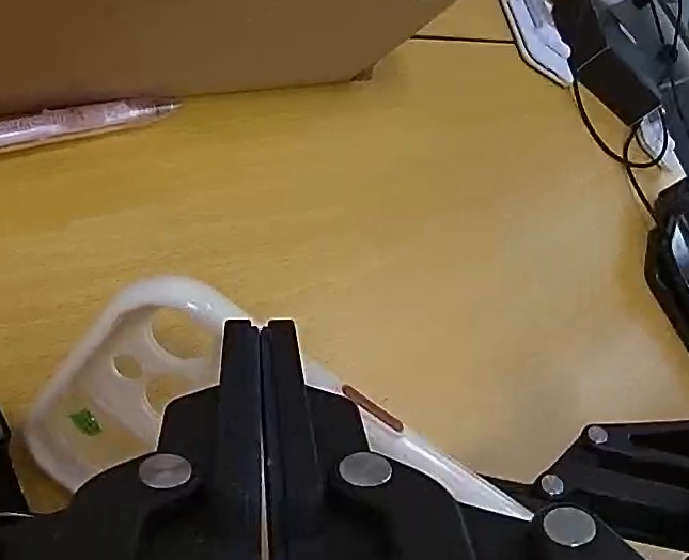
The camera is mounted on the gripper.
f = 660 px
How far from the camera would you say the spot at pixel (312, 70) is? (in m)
Close to 0.261 meters.
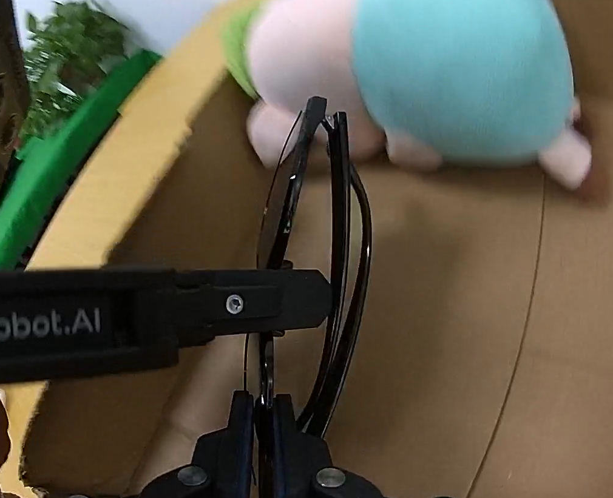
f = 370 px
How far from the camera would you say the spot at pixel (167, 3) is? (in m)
Close to 0.794 meters.
